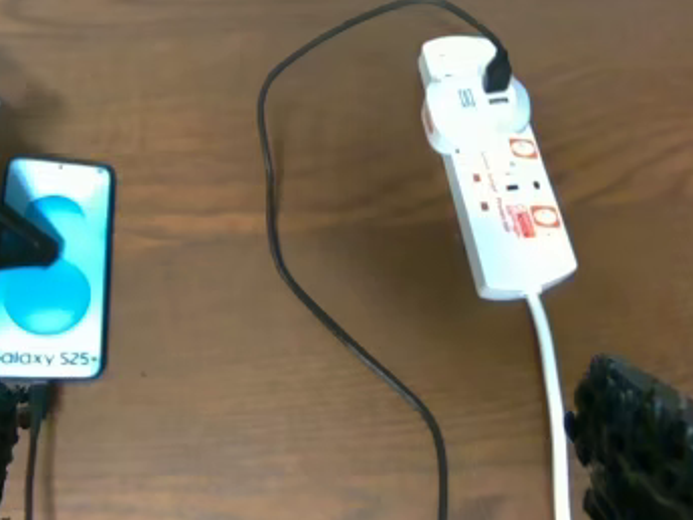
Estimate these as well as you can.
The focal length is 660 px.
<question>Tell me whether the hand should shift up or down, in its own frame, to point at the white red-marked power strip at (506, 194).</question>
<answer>down</answer>
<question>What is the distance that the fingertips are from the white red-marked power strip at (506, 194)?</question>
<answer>37.8cm</answer>
